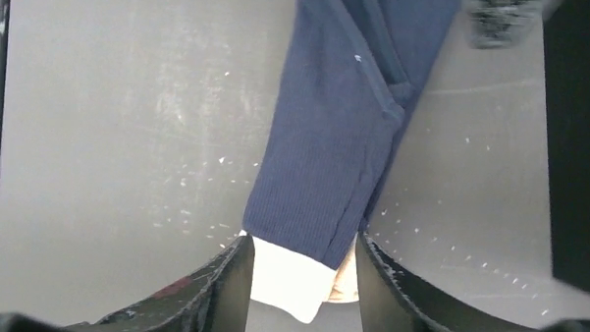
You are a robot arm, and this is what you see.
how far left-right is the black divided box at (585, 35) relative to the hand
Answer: 0.169m to the right.
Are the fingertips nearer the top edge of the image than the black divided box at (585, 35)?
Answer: No.
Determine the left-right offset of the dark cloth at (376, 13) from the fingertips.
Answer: About 0.044m to the right, I think.
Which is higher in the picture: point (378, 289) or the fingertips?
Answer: The fingertips are higher in the picture.
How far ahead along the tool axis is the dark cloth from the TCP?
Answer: Approximately 0.163m.
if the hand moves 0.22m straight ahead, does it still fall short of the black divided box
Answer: no
